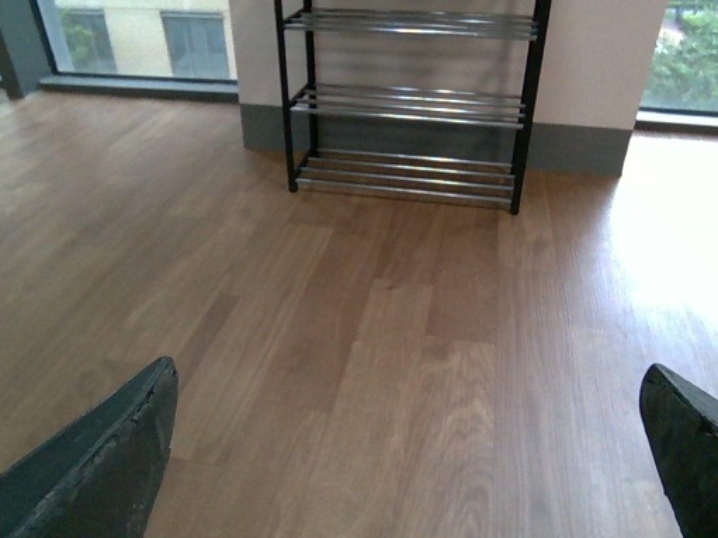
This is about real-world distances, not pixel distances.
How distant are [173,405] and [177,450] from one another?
0.672 meters

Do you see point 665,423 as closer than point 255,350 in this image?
Yes

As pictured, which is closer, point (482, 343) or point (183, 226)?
point (482, 343)

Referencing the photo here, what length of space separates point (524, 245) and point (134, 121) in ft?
3.898

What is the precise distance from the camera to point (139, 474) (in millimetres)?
85

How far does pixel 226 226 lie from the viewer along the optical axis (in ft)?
3.757

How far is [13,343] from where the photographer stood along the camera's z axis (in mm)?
871

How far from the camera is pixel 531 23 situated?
111.0 cm

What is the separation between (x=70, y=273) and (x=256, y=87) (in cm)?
63.2

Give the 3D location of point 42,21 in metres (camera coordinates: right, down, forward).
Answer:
(-1.019, -0.798, 1.774)

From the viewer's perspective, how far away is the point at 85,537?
73 mm

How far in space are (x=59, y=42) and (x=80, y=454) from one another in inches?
83.42

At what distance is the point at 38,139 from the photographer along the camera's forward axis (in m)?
1.518

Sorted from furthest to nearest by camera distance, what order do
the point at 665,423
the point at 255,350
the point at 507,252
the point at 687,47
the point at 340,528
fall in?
the point at 687,47 → the point at 507,252 → the point at 255,350 → the point at 340,528 → the point at 665,423

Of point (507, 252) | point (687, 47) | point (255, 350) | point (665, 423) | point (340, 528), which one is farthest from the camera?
point (687, 47)

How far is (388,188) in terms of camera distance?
1.275 metres

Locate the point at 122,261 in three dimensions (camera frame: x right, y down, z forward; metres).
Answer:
(-0.441, -0.014, 1.047)

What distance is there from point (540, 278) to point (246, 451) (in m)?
0.588

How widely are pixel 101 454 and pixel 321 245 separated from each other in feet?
3.341

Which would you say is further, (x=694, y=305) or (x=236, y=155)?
(x=236, y=155)

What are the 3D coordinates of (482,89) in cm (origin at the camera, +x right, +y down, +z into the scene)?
(27.9, -40.7, 124.7)

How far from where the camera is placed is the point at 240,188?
4.216ft

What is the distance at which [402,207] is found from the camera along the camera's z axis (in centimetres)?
121.1
